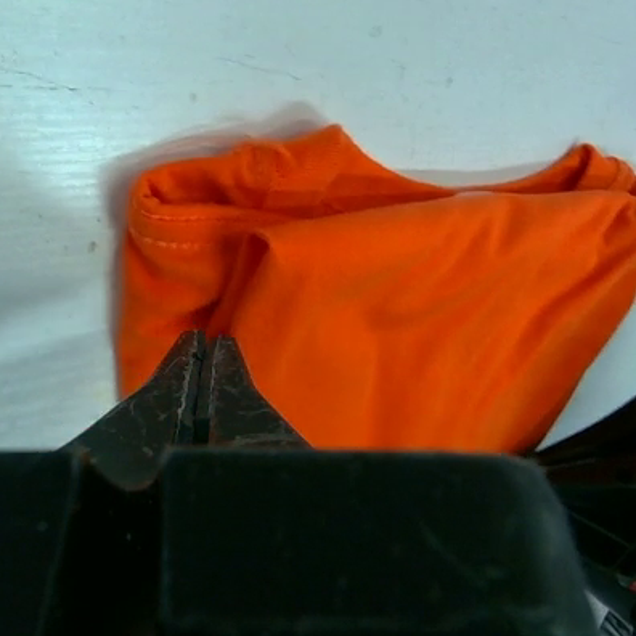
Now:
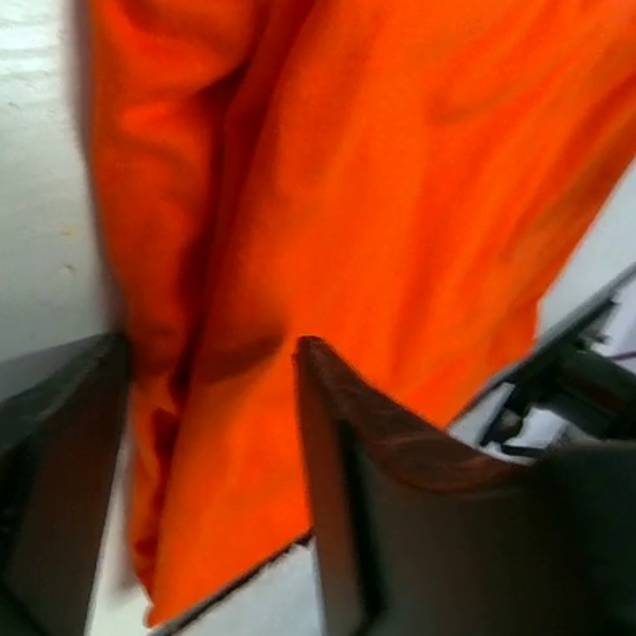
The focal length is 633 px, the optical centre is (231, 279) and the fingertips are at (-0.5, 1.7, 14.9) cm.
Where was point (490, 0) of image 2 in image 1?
[407, 254]
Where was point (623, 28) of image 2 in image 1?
[555, 254]
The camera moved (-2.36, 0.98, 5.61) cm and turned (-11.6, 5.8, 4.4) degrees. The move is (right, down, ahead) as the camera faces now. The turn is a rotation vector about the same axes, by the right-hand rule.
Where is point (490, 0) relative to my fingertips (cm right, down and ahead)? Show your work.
Same point in image 1: (407, 254)
Lens distortion: small
Corrected for the turn = (407, 254) rotated by (11.6, -5.8, -4.4) degrees = (336, 114)
Shift in x = 336 - 490 = -154 px
Pixels from centre = 336 - 231 = 105 px
Depth = (focal length * move right - pixels from centre * move ahead) / shift = (633 * (-2.36) - 105 * 5.61) / (-154) = (-1493.88 - 589.05) / (-154) = -2082.93 / (-154) = 13.5 cm
Right of the camera = (x - centre x) * depth / focal length = (490 - 231) * 13.5 / 633 = 5.5 cm
Down from the camera = (y - centre y) * depth / focal length = (0 - 279) * 13.5 / 633 = -6.0 cm
From the fingertips = (right, down, depth) - fingertips = (5.5, -6.0, 13.5) - (-0.5, 1.7, 14.9) = (6.0, -7.7, -1.4) cm
Would closing now pinch that exact spot? no
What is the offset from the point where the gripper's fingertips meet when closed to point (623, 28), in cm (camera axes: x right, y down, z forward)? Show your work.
Same point in image 1: (555, 254)
Lens distortion: small
Corrected for the turn = (555, 254) rotated by (11.6, -5.8, -4.4) degrees = (479, 105)
Shift in x = 479 - 623 = -144 px
Pixels from centre = 479 - 231 = 248 px
Depth = (focal length * move right - pixels from centre * move ahead) / shift = (633 * (-2.36) - 248 * 5.61) / (-144) = (-1493.88 - 1391.28) / (-144) = -2885.16 / (-144) = 20.0 cm
Right of the camera ~ 12.6 cm
Down from the camera ~ -8.1 cm
From the fingertips = (right, down, depth) - fingertips = (12.6, -8.1, 20.0) - (-0.5, 1.7, 14.9) = (13.1, -9.8, 5.1) cm
Would closing now pinch that exact spot? no
